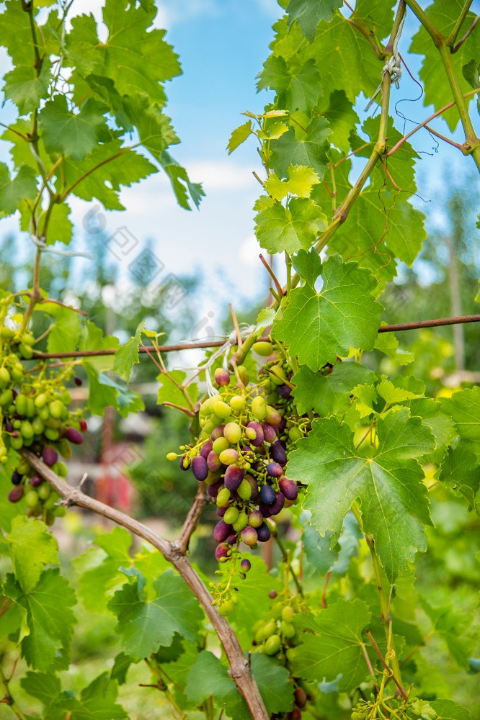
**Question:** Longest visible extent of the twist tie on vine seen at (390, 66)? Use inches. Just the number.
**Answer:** 3.6

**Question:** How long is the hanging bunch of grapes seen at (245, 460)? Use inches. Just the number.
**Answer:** 8.9

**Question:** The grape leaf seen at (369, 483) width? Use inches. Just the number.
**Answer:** 5.2

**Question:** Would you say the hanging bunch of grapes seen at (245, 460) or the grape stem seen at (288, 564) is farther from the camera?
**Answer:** grape stem

